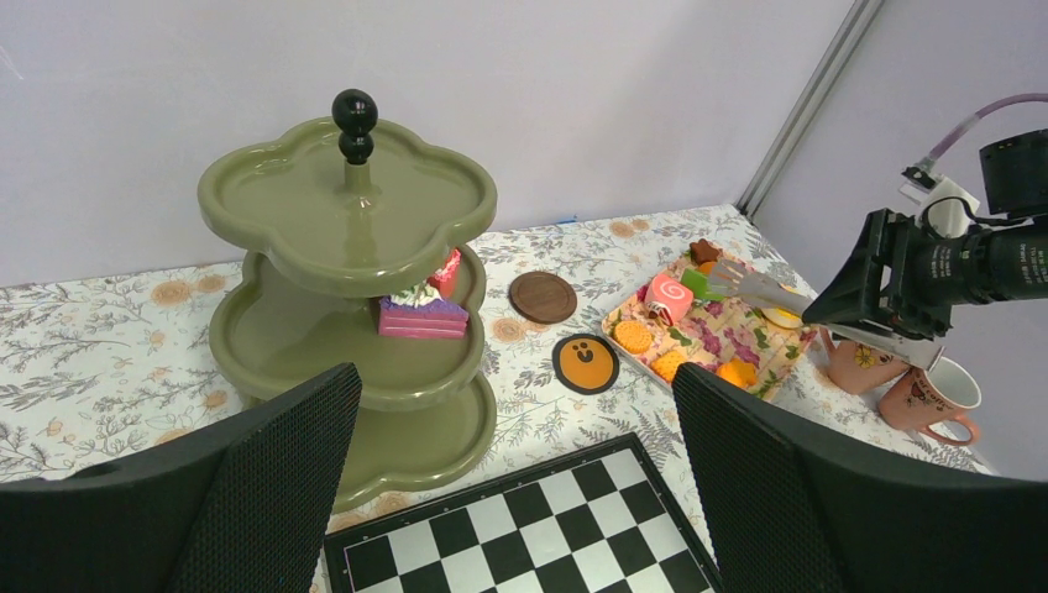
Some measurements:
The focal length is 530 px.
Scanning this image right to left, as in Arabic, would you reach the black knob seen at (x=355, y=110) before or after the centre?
after

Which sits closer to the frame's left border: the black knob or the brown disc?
the black knob

